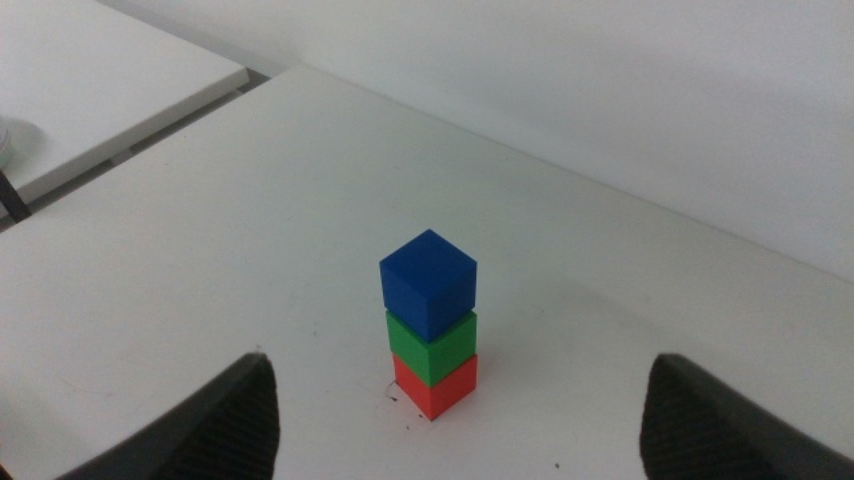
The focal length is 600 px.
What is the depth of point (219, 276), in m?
0.622
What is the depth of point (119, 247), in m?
0.650
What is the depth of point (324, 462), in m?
0.479
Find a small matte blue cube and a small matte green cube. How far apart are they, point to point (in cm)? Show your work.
Small matte blue cube: pixel (429, 272), depth ≈ 41.4 cm
Small matte green cube: pixel (431, 359), depth ≈ 44.0 cm
Gap across the image ≈ 6.5 cm
Depth gap = 44.0 - 41.4 = 2.6 cm
Total distance = √(gap across the image² + depth gap²) = √(6.5² + 2.6²) = 7.0 cm
